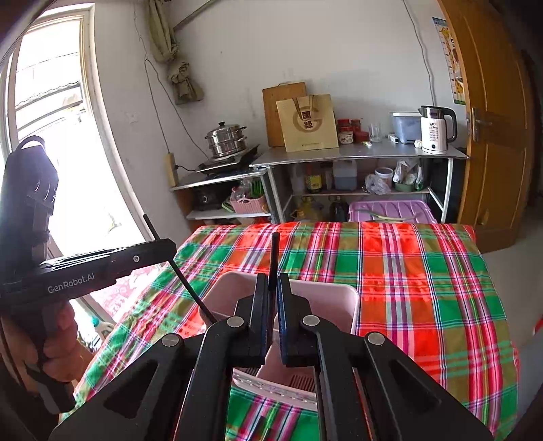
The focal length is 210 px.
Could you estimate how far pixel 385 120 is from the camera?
1.09m

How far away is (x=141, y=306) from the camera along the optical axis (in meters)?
0.39

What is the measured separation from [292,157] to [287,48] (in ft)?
2.74

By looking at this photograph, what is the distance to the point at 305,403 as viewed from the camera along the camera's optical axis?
0.18m

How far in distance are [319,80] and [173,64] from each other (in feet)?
3.65

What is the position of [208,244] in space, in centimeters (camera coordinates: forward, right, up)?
(54.9, -16.5, -4.6)

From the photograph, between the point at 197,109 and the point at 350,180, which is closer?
the point at 350,180

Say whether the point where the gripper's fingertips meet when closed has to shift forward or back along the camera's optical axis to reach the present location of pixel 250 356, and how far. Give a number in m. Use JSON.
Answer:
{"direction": "back", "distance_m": 0.063}

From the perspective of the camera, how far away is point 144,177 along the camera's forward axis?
1.14 meters

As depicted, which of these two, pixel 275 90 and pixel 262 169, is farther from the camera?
pixel 275 90

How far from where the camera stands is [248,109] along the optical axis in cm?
135.2

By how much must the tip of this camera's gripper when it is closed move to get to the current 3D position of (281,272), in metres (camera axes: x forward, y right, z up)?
(0.279, 0.021, -0.052)

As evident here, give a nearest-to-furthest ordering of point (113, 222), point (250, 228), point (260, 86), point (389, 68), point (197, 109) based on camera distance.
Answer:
point (250, 228) < point (389, 68) < point (260, 86) < point (197, 109) < point (113, 222)

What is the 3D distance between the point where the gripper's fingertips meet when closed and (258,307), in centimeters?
3.9

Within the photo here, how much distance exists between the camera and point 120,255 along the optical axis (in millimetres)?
111

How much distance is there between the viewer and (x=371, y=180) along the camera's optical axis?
1.23 m

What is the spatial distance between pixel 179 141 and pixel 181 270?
124.4cm

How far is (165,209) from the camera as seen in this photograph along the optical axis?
1.32 meters

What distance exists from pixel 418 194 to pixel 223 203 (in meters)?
1.32

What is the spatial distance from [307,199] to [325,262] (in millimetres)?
1104

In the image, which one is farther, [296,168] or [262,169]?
[296,168]

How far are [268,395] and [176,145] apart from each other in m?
1.56

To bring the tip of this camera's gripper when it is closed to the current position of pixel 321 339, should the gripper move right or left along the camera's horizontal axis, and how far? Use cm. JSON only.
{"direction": "right", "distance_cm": 1.8}

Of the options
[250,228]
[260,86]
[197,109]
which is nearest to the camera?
[250,228]

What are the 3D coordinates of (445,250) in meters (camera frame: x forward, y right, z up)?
(0.314, 0.360, -0.047)

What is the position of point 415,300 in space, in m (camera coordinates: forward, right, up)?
(0.262, 0.235, -0.117)

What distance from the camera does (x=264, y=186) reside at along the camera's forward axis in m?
1.14
